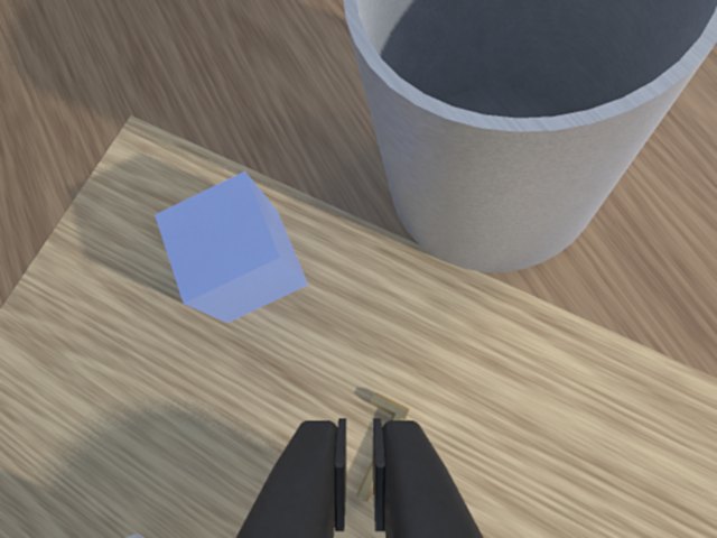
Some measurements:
[INFO] TCP to the cube @ x=230, y=250 along tool axis (inches): 3.6
[INFO] the hex key left or right of hand: right
[INFO] pre-approach gripper alignment for the cube @ x=230, y=250 (inches; positive means right and up): (-1.7, 0.8)
[INFO] Cam view up-or-down from the tool axis for the mug: up
[INFO] the mug offset from the fingertips along pointing direction (inches): 5.1
[INFO] point x=145, y=370 lateral offset from the fingertips (inches; positive means right): -3.4
[INFO] Tool tip up/down in camera frame to point x=157, y=164: up
[INFO] depth to the hex key (inches): 7.1
